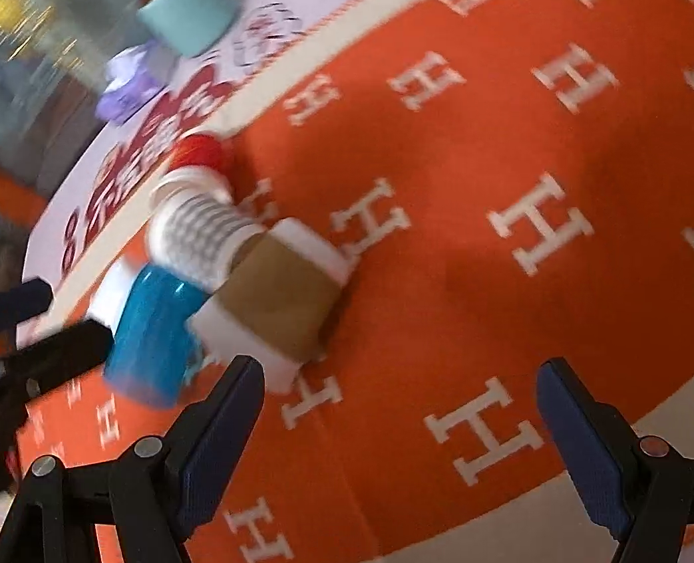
Operator: Checking: how far is the spot at pixel [146, 68] from my camera right now?
Robot: 52.4 centimeters
Operator: What is the depth value of the spot at pixel [239, 29]?
Robot: 49.9 centimeters
Operator: what's the gap in depth from the spot at pixel [154, 197] to the spot at pixel [92, 286]
Robot: 16.9 centimeters
Operator: Work out how far the spot at pixel [431, 171] is from the camera's viewpoint.
Robot: 26.1 centimeters
Operator: Work out how far the spot at pixel [231, 544] is from the camera's viewpoint.
Robot: 25.6 centimeters
Operator: camera to the spot at pixel [194, 115] distance pls
Robot: 46.2 centimeters
Operator: What distance is there between the spot at pixel [92, 286] and the spot at pixel [194, 115]?
Robot: 26.1 centimeters
